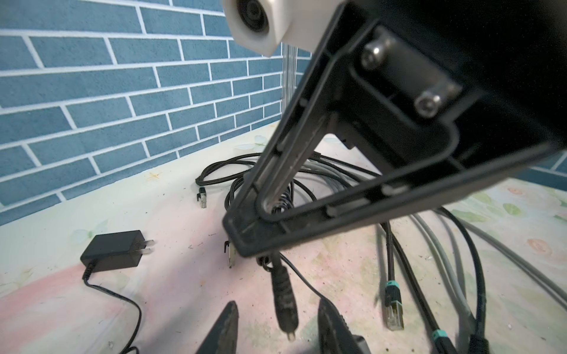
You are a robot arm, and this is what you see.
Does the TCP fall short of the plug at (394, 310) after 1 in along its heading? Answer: yes
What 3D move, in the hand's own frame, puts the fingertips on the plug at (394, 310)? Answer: 114 mm right, 88 mm down, 58 mm forward
